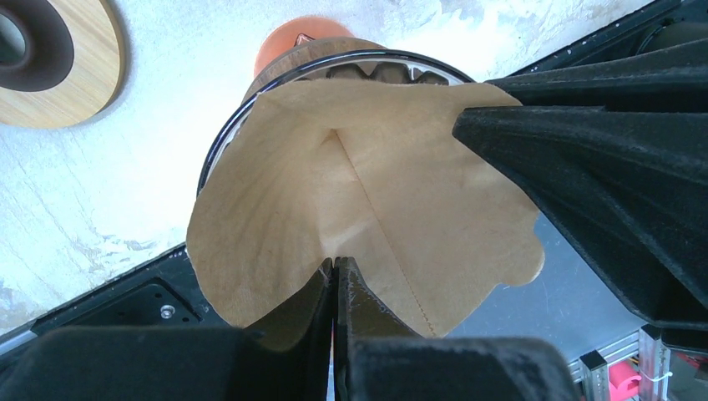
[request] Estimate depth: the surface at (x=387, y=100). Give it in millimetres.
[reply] 112
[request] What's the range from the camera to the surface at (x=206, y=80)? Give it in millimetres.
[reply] 268
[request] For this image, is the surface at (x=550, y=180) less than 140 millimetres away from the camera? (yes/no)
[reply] Yes
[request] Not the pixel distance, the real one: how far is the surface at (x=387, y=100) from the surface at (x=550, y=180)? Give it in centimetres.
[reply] 5.4
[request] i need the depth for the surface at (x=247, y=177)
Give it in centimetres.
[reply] 12.3
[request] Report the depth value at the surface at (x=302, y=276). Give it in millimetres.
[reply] 146
